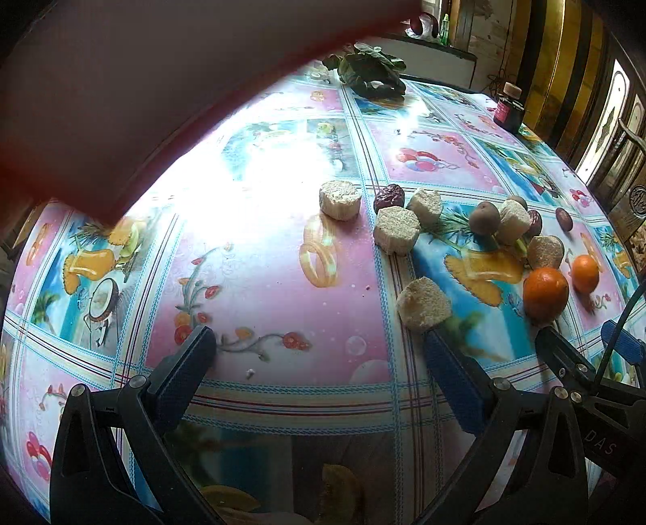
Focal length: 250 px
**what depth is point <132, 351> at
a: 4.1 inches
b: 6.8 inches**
a: 4.1 inches

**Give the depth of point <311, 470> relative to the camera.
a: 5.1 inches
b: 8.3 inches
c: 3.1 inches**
c: 3.1 inches

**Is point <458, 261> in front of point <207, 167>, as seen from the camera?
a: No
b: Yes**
b: Yes

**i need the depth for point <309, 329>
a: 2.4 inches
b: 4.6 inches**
b: 4.6 inches

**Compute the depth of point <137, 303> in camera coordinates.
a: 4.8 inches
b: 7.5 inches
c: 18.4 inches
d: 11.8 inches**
a: 4.8 inches

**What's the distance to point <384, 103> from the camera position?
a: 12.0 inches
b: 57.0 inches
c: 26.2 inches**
a: 12.0 inches

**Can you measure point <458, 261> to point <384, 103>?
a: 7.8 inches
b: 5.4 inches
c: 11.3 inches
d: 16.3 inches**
c: 11.3 inches

